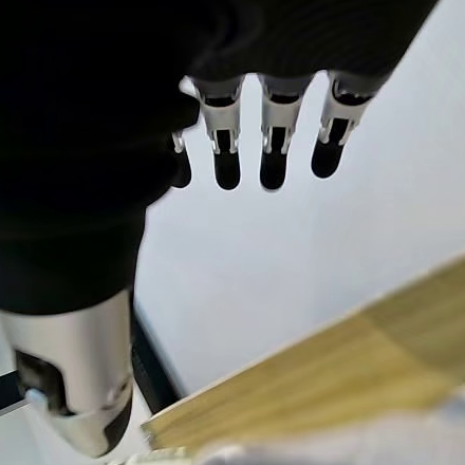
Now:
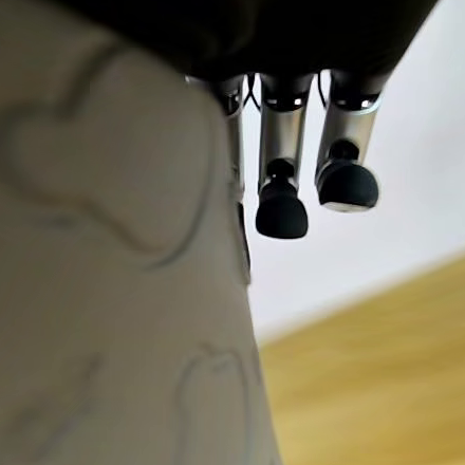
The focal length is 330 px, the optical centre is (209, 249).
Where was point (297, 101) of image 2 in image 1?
on the gripper
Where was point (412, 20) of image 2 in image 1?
on the gripper
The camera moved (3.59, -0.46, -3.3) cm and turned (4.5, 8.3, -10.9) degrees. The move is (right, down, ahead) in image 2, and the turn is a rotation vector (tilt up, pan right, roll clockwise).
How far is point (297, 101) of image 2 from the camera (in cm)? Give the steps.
Same point in image 1: it moves with the camera, so can't triangulate
Estimated depth ≈ 11.6 cm
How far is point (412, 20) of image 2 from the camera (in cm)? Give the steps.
Same point in image 1: it moves with the camera, so can't triangulate
Estimated depth ≈ 5.7 cm
